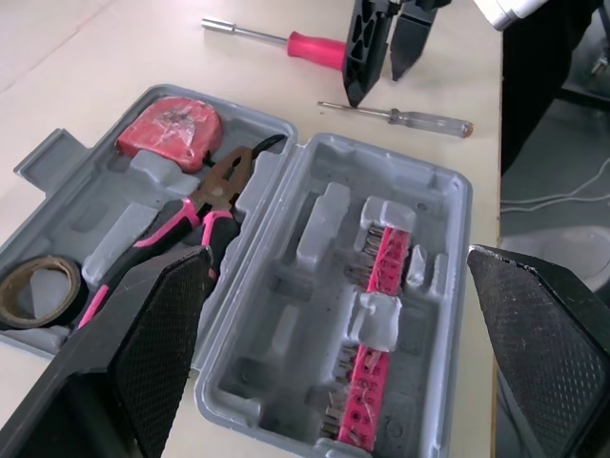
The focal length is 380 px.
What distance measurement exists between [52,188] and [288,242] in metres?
0.146

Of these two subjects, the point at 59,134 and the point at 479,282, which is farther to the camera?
the point at 59,134

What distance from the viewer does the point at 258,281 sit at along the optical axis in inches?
8.22

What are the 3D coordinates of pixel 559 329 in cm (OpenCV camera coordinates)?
(4.5, 1.8, 6.6)

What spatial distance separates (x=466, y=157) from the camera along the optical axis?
31.0cm

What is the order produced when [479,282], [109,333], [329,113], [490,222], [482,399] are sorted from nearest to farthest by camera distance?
1. [109,333]
2. [479,282]
3. [482,399]
4. [490,222]
5. [329,113]

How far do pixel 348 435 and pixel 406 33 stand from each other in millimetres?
288

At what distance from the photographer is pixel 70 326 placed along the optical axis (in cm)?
19.2

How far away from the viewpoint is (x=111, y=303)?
2.60 inches

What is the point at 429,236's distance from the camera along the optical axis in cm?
24.8

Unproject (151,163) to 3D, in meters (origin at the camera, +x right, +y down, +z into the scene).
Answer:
(-0.103, -0.043, 0.247)

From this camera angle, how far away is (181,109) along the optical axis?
0.888 feet

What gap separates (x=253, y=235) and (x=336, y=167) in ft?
0.290

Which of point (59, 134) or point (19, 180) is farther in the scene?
point (19, 180)

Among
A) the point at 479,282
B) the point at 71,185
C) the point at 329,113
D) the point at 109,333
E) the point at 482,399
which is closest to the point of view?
the point at 109,333

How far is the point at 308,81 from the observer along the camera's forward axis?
0.341 metres

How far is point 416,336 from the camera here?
213 millimetres

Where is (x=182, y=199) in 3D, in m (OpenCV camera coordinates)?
(-0.078, -0.018, 0.235)

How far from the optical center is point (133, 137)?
0.835 ft

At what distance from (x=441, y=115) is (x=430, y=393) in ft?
0.785

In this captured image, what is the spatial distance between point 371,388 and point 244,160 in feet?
0.534

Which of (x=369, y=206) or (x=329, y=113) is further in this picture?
(x=329, y=113)

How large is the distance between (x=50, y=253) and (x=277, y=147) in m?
0.158
